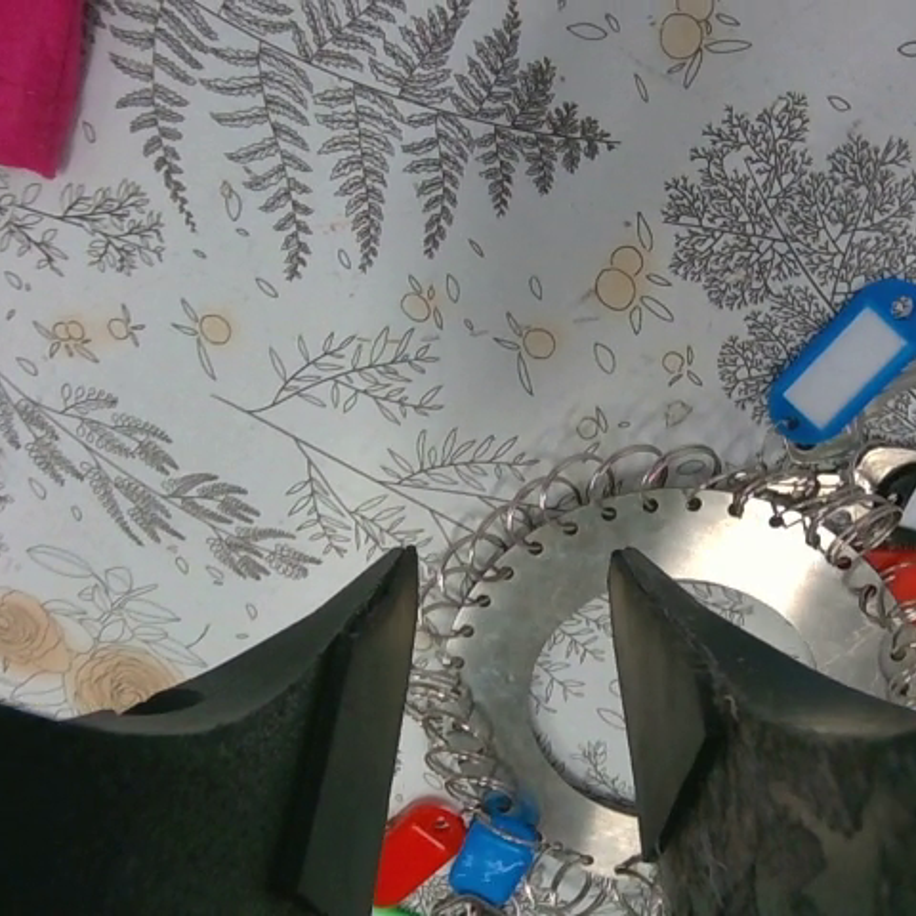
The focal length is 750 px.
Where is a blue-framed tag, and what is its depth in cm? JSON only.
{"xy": [861, 352], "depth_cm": 19.1}
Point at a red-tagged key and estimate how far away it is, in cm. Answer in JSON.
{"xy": [913, 573], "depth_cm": 20.6}
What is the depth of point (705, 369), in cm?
19.7
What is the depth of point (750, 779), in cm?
6.2
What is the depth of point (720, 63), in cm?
17.5
